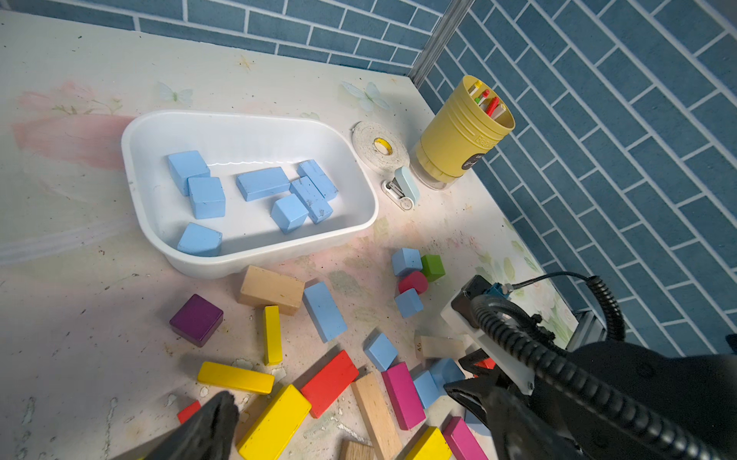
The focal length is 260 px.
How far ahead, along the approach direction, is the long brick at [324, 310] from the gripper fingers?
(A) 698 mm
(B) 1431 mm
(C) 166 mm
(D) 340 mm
C

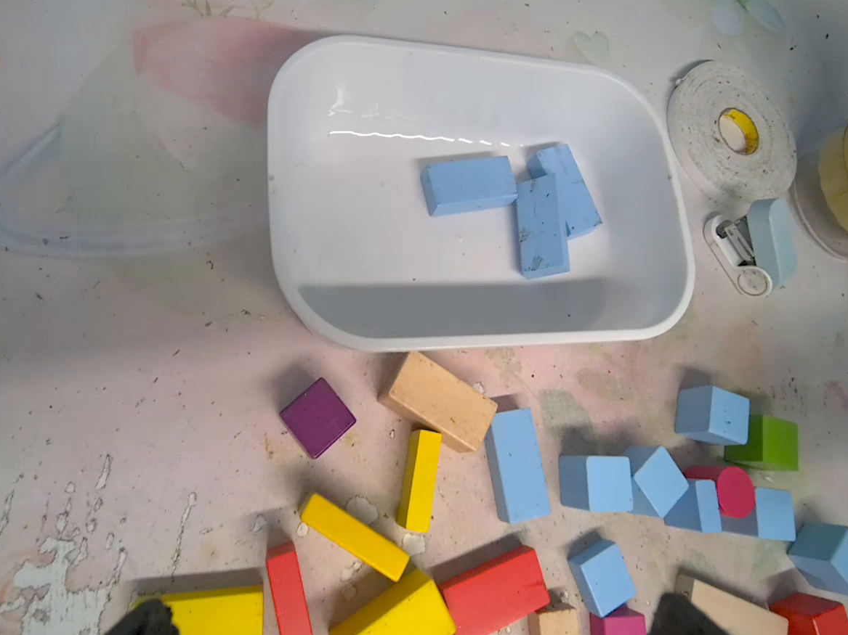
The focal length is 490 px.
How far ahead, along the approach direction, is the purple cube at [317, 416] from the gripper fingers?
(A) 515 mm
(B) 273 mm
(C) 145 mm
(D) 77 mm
C

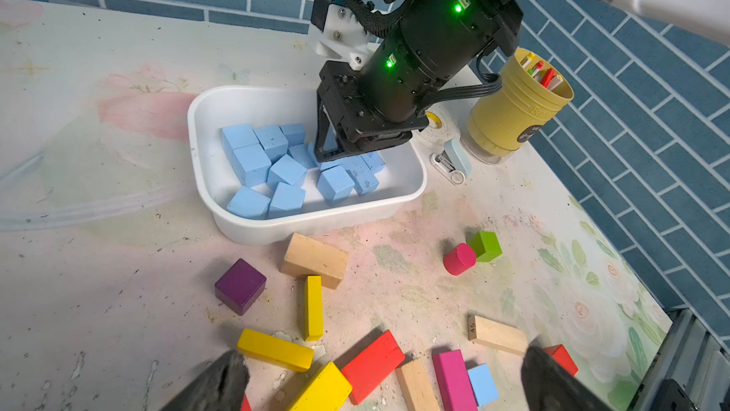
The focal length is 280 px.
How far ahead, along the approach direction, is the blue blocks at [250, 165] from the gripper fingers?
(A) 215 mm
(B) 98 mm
A

